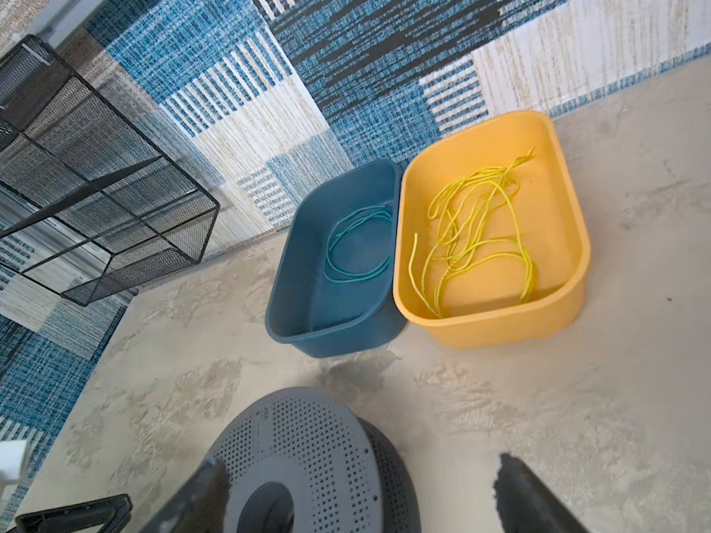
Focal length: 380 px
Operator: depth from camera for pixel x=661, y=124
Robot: 38.8 cm
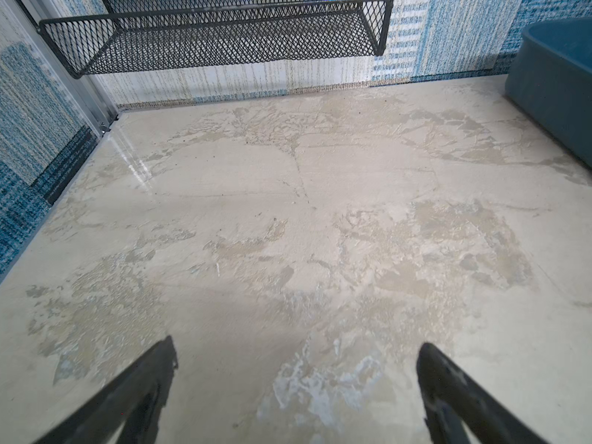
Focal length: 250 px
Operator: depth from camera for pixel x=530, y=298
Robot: 17.3 cm
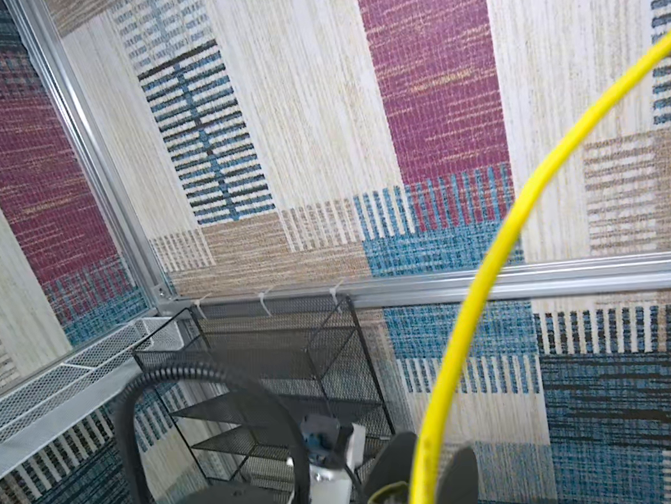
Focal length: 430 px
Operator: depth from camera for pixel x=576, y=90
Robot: 43.0 cm
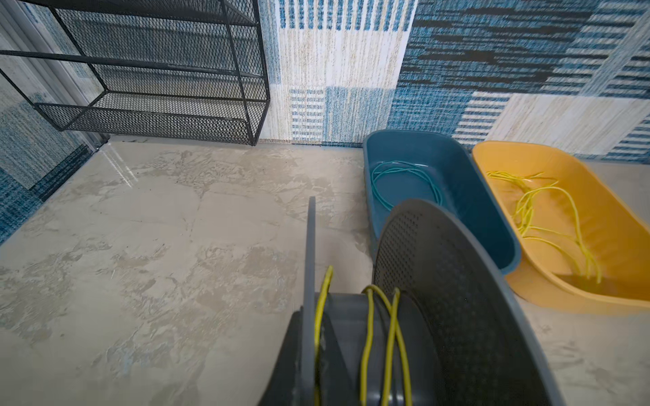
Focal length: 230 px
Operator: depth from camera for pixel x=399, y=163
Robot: 42.6 cm
